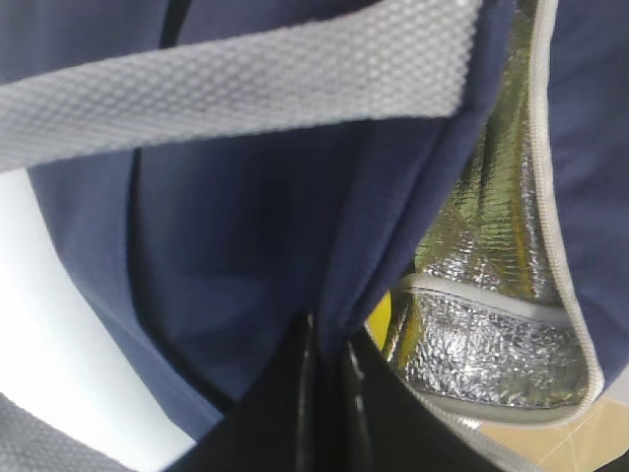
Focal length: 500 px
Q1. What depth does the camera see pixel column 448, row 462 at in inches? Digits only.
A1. 2.5

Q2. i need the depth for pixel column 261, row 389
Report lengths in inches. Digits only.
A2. 3.3

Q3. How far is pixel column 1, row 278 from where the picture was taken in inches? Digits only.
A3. 9.1

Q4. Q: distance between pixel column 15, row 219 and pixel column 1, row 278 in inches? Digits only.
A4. 1.1

